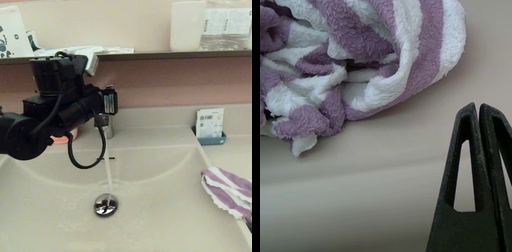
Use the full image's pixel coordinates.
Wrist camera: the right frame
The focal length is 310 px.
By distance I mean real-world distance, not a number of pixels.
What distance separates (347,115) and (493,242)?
0.174 meters

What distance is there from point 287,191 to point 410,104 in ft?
0.321

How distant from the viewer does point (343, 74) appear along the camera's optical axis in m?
0.230

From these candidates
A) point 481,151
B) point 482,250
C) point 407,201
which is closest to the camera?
point 482,250

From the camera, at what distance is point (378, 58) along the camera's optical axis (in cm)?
22.9

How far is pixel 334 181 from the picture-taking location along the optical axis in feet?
0.663

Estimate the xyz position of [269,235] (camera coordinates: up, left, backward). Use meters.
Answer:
(-0.064, 0.067, -0.202)

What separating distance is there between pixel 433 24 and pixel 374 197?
0.408 ft

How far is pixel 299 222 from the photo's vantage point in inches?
7.80

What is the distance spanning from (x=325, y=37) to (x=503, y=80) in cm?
13.3

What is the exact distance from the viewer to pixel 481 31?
276 mm

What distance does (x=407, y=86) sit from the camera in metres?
0.209

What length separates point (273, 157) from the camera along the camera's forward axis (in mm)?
229

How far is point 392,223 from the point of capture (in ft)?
0.618

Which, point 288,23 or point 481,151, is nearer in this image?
point 481,151

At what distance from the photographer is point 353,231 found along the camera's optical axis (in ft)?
0.635

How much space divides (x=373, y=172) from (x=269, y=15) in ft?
0.392

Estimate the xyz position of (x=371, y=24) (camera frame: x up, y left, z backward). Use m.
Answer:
(0.068, 0.009, -0.217)

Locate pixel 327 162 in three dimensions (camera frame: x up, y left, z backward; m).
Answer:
(-0.024, 0.036, -0.216)

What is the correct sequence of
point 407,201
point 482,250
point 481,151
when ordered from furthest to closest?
1. point 407,201
2. point 481,151
3. point 482,250

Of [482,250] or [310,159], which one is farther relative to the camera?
[310,159]

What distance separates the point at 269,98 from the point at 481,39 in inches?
6.87
